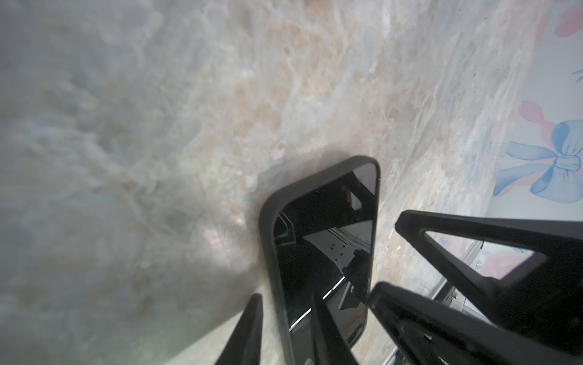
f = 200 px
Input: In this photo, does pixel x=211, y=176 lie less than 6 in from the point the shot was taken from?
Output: Yes
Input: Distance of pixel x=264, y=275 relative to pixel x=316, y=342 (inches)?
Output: 1.4 in
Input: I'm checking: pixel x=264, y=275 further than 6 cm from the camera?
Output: Yes
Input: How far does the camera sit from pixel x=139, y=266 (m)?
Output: 0.066 m
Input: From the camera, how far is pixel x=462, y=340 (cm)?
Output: 6.6 cm
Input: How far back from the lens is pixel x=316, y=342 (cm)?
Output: 7.5 cm
